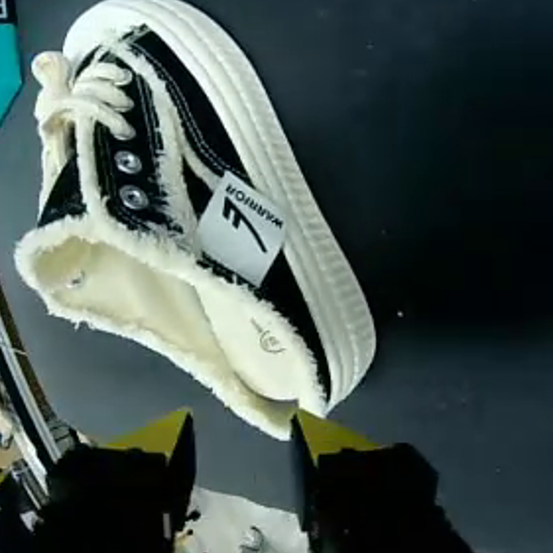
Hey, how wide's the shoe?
Approx. 0.132 m

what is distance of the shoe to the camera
Approx. 0.146 m

